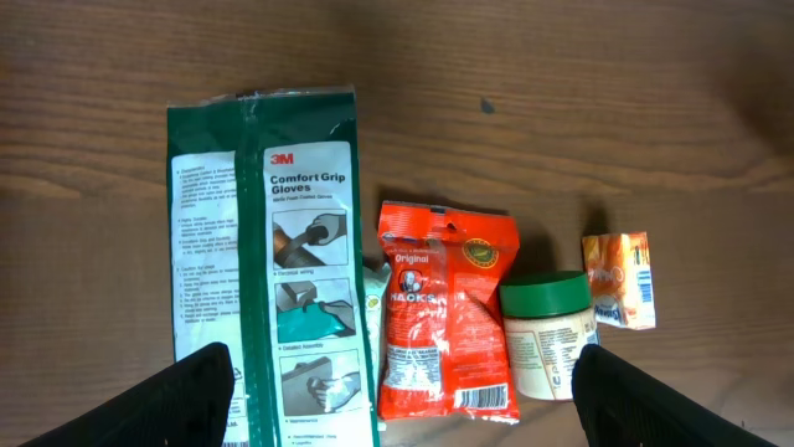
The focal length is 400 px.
end effector tip to the pale green packet @ 376,278 distance	7.8 inches
end effector tip to the green glove pack @ 263,148 distance	8.8 inches
end effector tip to the red snack bag @ 450,247 distance	8.3 inches
end effector tip to the jar @ 547,303 distance	8.4 inches
end effector tip to the barcode @ 489,396 distance	9.2 inches
